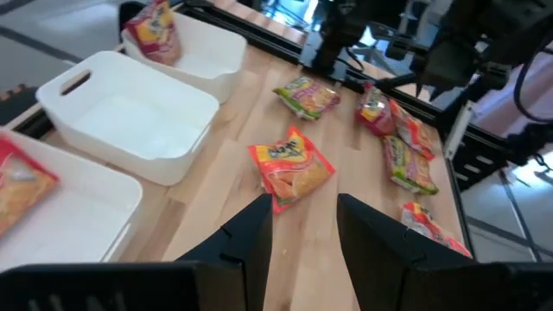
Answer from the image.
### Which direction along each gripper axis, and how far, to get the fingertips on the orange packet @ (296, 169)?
0.017 metres right, 0.115 metres down, 0.322 metres forward

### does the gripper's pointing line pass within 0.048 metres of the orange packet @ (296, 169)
no

